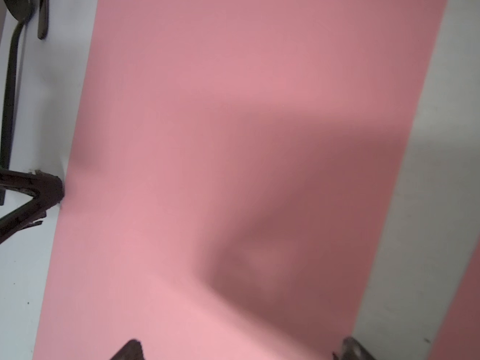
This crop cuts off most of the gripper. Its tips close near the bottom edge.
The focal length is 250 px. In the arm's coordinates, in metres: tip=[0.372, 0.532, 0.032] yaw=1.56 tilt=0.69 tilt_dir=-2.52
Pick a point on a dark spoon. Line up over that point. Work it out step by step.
Dark spoon: at (25, 10)
Spot straight below the gripper: (258, 333)
Gap right in the picture: about -0.211 m
Gap up in the picture: about 0.219 m
Picture right, in the arm's axes = (cos(yaw), sin(yaw)) = (cos(1.56), sin(1.56)) = (0.011, 1.000)
Picture up, in the arm's axes = (-sin(yaw), cos(yaw)) = (-1.000, 0.011)
Move = gap right * picture right + gap up * picture up = -0.211 * (0.011, 1.000) + 0.219 * (-1.000, 0.011) = (-0.221, -0.209) m
New position = tip + move = (0.372, 0.532) + (-0.221, -0.209) = (0.151, 0.323) m
Length of the move = sqrt((-0.221)^2 + (-0.209)^2) = 0.304 m
Lined up before the move (within 0.02 m)? 0.304 >= 0.02, so no
